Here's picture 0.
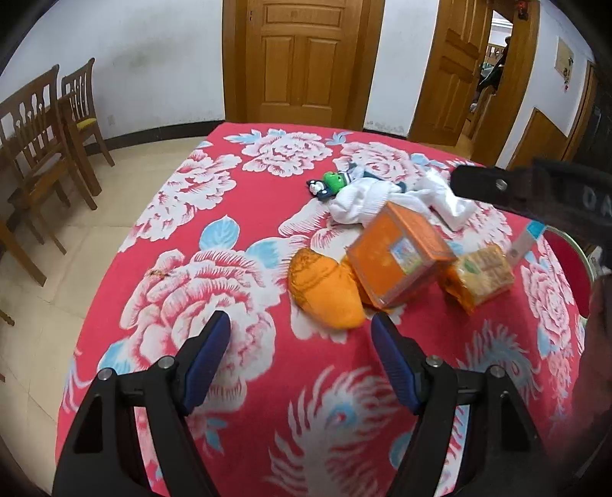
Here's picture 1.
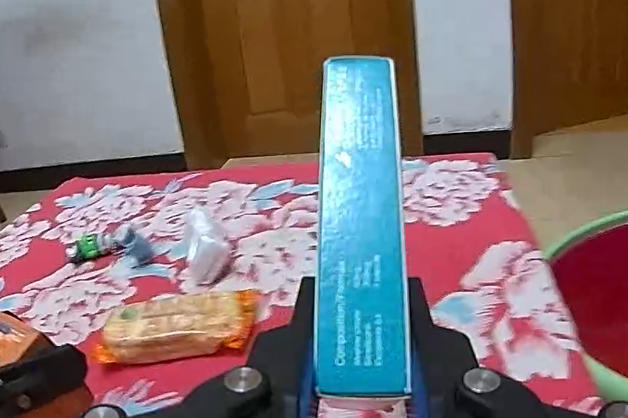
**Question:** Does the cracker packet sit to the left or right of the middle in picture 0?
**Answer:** right

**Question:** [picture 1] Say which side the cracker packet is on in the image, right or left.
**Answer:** left

